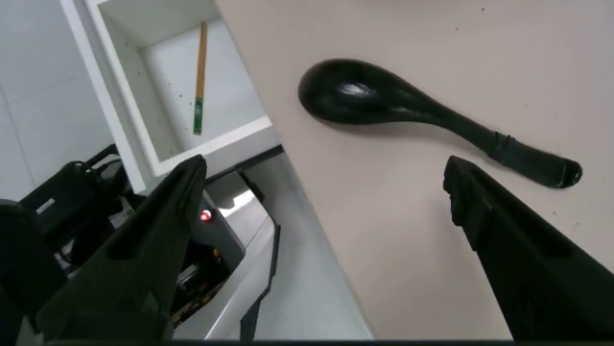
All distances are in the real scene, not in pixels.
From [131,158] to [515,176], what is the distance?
0.441 metres

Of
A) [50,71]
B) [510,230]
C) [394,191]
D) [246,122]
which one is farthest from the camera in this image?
[50,71]

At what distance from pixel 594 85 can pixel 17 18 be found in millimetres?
1475

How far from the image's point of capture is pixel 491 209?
0.303ft

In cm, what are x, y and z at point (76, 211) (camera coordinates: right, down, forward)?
(-48.9, 8.1, 67.2)

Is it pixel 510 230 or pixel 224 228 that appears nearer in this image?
pixel 510 230

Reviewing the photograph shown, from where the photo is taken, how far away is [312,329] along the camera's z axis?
2.782 ft

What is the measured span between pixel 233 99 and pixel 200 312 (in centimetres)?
47.4

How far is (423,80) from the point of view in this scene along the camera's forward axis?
0.608 feet

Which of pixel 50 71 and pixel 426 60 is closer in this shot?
pixel 426 60

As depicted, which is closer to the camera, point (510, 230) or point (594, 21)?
point (510, 230)

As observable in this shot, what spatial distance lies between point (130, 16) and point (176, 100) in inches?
6.28

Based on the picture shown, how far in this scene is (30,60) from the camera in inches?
39.75

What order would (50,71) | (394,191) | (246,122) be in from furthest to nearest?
(50,71) > (246,122) > (394,191)

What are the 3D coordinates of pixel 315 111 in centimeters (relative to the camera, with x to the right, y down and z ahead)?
(0.6, -3.5, 17.7)

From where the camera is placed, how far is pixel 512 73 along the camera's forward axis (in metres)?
0.187

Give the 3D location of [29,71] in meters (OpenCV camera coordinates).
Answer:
(-0.883, -0.331, 1.005)

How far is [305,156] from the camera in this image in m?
0.178

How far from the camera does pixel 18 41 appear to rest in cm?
102.2

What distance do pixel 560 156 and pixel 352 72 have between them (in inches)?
5.21

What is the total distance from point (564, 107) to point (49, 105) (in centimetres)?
126.0

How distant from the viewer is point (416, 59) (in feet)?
0.614

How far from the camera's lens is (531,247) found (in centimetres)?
7.7
